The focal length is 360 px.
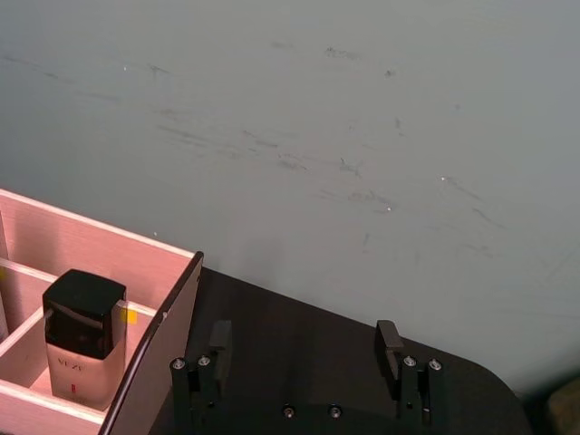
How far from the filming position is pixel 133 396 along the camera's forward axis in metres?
0.204

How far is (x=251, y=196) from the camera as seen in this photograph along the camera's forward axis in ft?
1.364

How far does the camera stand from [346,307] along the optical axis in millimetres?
471

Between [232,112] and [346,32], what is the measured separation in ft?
0.445

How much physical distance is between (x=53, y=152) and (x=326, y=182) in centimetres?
34.0

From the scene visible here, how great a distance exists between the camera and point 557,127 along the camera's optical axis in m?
0.319

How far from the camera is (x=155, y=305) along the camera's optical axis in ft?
0.989

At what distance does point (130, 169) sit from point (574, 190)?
478 mm

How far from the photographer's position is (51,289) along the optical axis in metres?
0.198

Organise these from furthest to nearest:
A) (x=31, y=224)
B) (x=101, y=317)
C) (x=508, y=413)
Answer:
(x=508, y=413) → (x=31, y=224) → (x=101, y=317)

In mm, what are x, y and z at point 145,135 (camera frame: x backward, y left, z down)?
(-404, 162, -94)

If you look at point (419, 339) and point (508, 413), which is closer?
point (508, 413)

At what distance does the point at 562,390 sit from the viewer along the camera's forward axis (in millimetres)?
466

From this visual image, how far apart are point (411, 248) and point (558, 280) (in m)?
0.164

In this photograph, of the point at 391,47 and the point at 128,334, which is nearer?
the point at 128,334

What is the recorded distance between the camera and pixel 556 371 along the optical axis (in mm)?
460

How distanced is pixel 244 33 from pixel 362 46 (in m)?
0.110

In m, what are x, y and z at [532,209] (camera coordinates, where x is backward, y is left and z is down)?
(-0.361, -0.250, -0.008)

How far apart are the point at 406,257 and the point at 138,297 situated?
0.291 metres

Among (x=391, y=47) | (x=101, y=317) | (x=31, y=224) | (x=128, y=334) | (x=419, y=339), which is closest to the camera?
(x=101, y=317)

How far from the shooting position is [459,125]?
33.5cm

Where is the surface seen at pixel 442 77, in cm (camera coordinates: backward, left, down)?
(-31.8, -13.9, -12.6)

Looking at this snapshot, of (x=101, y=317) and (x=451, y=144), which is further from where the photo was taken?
(x=451, y=144)
